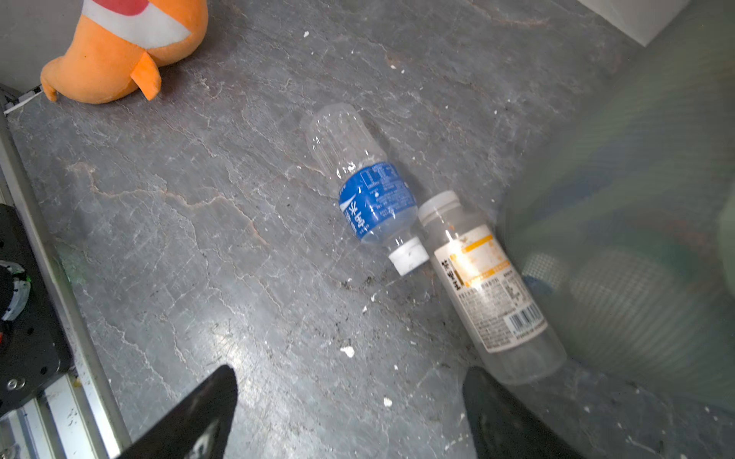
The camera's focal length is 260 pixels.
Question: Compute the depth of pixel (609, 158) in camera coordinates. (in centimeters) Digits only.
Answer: 14.8

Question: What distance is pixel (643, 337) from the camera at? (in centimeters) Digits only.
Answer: 14.5

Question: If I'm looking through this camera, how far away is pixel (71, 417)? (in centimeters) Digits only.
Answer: 23.1

